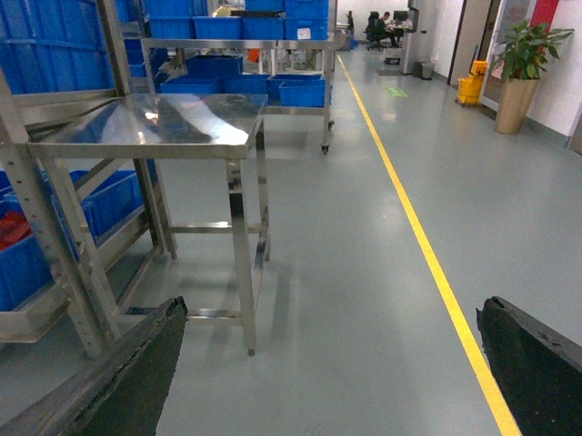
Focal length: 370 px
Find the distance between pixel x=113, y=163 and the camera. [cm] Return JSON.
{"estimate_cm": 118.9}

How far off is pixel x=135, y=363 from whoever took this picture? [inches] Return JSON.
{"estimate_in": 2.9}

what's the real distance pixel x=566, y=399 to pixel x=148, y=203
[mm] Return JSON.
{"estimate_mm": 1718}

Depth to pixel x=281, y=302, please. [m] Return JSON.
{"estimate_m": 1.538}

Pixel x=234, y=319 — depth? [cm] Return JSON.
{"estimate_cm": 119.9}

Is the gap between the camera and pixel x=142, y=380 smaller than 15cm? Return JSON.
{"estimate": true}

